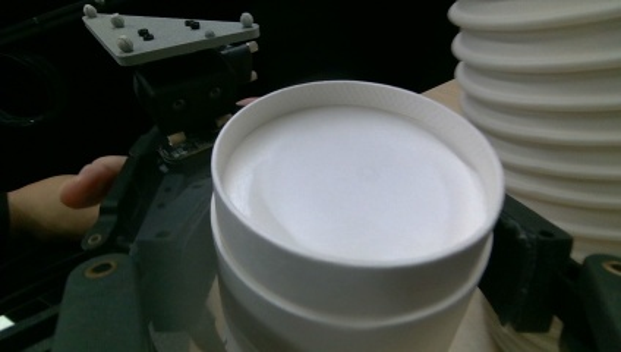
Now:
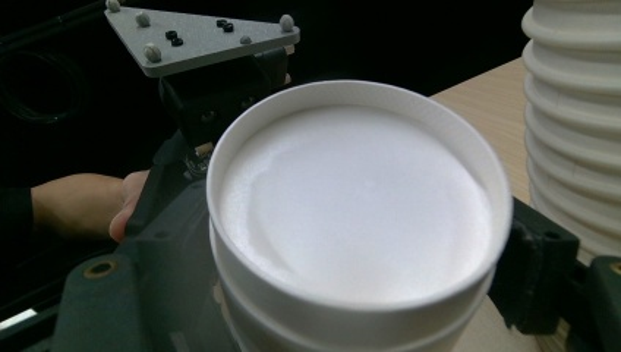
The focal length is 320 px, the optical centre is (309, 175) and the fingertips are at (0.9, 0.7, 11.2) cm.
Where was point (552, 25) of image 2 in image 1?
[476, 12]
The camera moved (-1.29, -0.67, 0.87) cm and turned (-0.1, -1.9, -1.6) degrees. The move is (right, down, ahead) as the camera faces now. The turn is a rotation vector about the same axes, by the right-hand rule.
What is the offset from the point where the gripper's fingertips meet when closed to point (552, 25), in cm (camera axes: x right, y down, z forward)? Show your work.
Match in image 1: (476, 12)
Lens distortion: small
Without the rotation = (476, 12) rotated by (0.1, 1.9, 1.6) degrees = (495, 13)
Parallax in x = 495 - 552 = -57 px
Pixels from centre = 495 - 309 = 186 px
Depth = (focal length · move right - pixels from centre · move ahead) / parallax = (320 · (-1.29) - 186 · 0.87) / (-57) = (-412.8 - 161.82) / (-57) = -574.62 / (-57) = 10.1 cm
Right of the camera = (x - centre x) · depth / focal length = (552 - 309) · 10.1 / 320 = 7.7 cm
Down from the camera = (y - centre y) · depth / focal length = (25 - 175) · 10.1 / 320 = -4.7 cm
From the fingertips = (right, down, depth) - fingertips = (7.7, -4.7, 10.1) - (0.9, 0.7, 11.2) = (6.8, -5.4, -1.1) cm
If I closed now, would that point be between the fingertips? no
